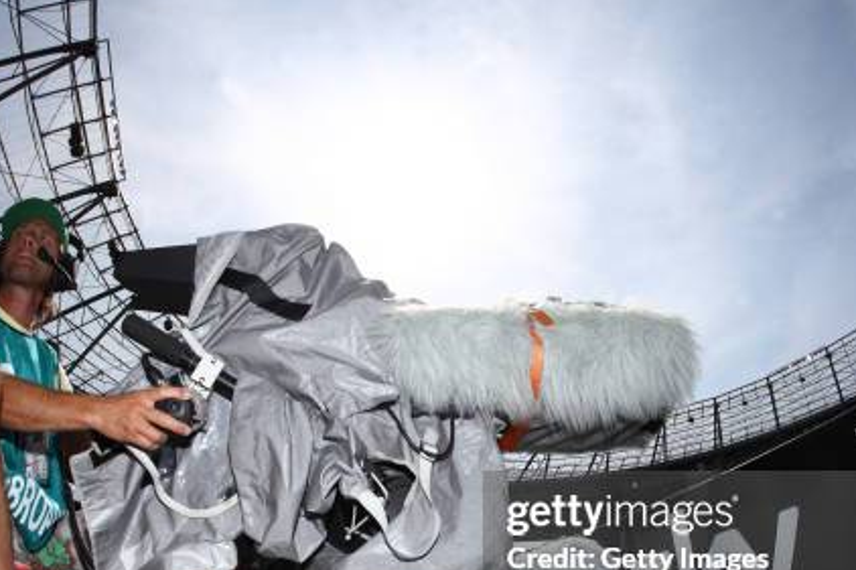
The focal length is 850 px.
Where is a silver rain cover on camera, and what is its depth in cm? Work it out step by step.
Location: (301, 445)
Opposite edges: (126, 380), (504, 538)
Apparent span = √((504 - 126)² + (538 - 380)²) = 410 px
Real span ≈ 69.2 cm
Depth = focal length · real span / apparent span = 850 · 69.2 / 410 = 143.5 cm
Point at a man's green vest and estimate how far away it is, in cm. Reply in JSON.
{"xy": [15, 447], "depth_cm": 173.2}
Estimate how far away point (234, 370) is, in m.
1.465
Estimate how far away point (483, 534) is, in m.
1.423
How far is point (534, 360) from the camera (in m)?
1.346
